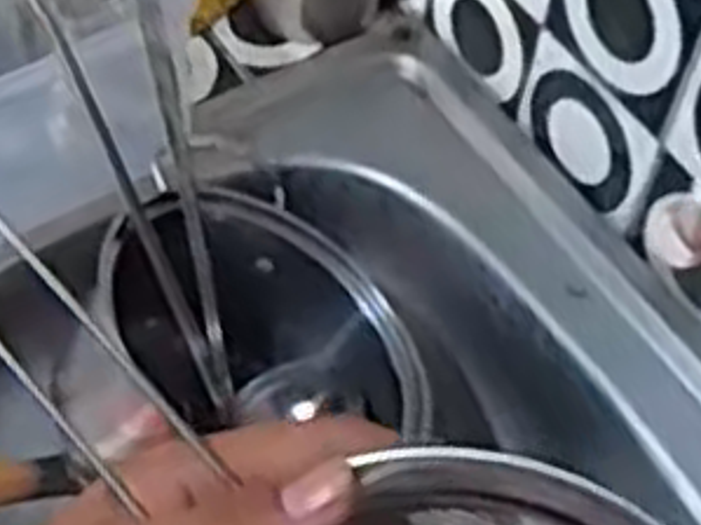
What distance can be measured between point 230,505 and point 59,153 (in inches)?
20.83

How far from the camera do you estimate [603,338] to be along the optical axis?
2.817 ft

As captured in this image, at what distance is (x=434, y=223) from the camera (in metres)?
0.899

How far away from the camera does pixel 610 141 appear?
858 millimetres

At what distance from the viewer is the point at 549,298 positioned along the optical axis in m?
0.874

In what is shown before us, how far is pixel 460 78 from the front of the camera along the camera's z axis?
0.950 m

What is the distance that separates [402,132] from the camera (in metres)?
0.933

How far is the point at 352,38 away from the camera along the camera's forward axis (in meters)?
0.974

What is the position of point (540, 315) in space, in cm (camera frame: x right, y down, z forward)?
(10.6, 3.0, 87.2)

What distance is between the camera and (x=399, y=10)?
0.987 metres

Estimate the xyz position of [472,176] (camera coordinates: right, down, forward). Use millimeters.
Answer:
(72, -52, 915)

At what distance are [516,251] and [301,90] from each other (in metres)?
0.171

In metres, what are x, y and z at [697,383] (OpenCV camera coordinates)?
(0.183, 0.065, 0.834)

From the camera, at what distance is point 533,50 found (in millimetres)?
885
